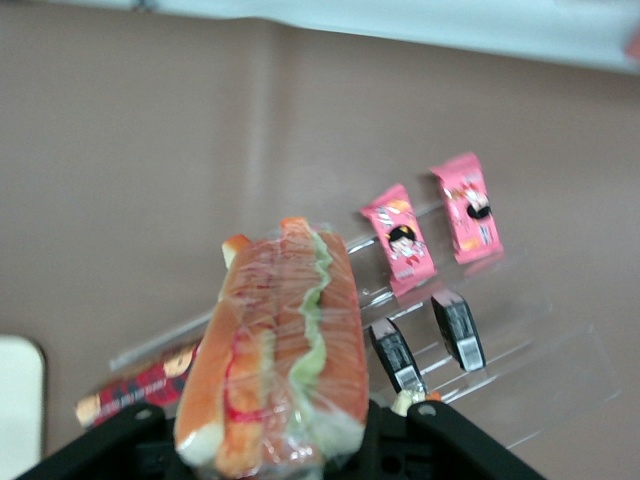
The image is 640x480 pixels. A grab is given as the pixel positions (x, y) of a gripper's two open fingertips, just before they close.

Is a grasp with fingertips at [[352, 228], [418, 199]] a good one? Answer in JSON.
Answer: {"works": true}

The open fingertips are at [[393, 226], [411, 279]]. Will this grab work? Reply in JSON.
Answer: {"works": false, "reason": "too_narrow"}

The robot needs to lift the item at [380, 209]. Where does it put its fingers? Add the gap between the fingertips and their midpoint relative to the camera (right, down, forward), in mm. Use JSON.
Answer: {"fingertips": [[371, 251], [421, 229]], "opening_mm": 69, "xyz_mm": [91, 0, 484]}

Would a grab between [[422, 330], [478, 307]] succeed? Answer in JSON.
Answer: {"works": true}

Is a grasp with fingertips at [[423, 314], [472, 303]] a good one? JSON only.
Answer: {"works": true}

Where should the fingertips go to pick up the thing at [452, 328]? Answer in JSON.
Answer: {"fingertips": [[421, 332], [486, 330]]}

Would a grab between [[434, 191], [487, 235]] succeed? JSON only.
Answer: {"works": false, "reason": "too_narrow"}

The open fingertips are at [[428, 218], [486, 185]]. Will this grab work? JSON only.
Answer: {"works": true}

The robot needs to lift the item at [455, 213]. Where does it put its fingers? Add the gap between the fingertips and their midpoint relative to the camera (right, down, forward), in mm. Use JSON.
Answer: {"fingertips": [[427, 223], [494, 204]], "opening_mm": 89, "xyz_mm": [173, -34, 487]}

